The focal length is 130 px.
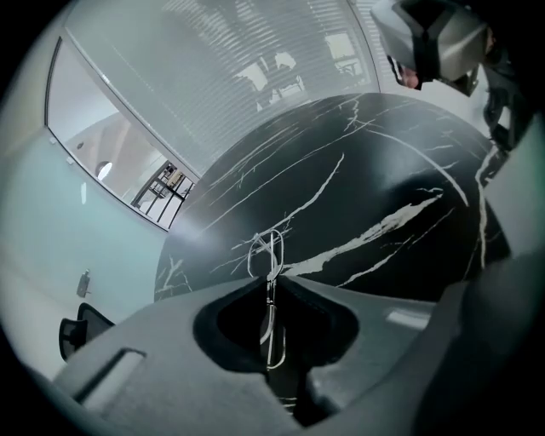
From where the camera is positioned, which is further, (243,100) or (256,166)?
(243,100)

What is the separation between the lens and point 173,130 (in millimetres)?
485

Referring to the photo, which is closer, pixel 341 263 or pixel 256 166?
pixel 341 263

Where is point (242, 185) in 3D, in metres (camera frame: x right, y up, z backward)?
(-0.059, 0.060, -0.251)

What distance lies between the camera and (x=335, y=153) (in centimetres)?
17.1

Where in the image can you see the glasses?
(265, 249)

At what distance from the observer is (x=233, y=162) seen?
14.32 inches

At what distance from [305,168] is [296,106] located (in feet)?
1.646

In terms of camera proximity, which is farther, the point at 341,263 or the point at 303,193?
the point at 303,193

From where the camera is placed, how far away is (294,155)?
220 millimetres

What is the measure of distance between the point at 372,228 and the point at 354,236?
1.8 cm

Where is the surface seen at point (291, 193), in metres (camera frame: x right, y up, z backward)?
(0.026, 0.028, -0.170)

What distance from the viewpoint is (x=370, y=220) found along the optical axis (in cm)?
10.1

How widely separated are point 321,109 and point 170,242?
57.4 cm

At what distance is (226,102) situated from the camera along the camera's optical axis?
0.437 meters

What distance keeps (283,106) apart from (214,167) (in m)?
0.402

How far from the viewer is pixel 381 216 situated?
0.096 metres

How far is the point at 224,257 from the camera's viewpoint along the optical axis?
0.166 m
